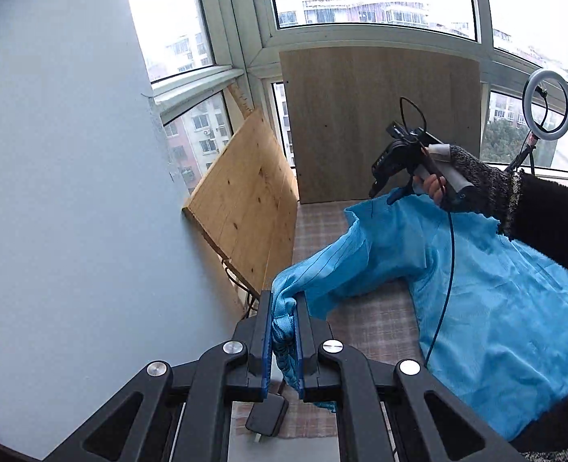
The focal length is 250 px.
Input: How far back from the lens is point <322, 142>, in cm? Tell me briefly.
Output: Close to 58.6 cm.
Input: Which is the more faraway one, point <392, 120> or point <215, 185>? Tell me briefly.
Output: Farther: point <392, 120>
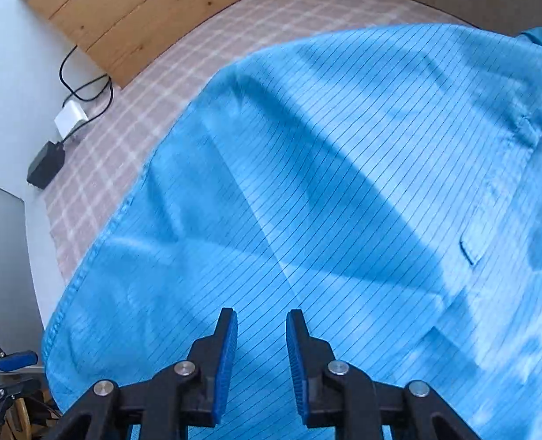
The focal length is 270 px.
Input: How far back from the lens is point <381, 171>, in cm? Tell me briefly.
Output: Close to 14.8 cm.
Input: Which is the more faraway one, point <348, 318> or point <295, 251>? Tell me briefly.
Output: Farther: point <295, 251>
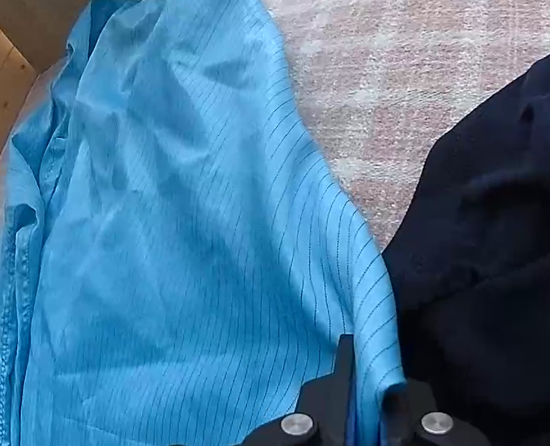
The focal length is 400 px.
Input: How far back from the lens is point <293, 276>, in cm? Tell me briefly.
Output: Close to 14.2 cm.
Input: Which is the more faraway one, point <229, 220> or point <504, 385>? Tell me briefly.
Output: Farther: point <229, 220>
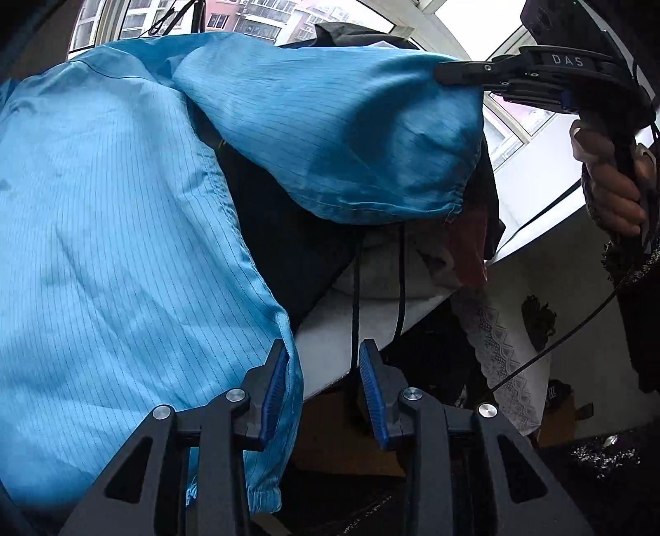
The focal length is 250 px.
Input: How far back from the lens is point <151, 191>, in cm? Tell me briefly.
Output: Close to 14.8 cm.
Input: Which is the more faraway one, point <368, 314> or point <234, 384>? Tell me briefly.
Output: Farther: point <368, 314>
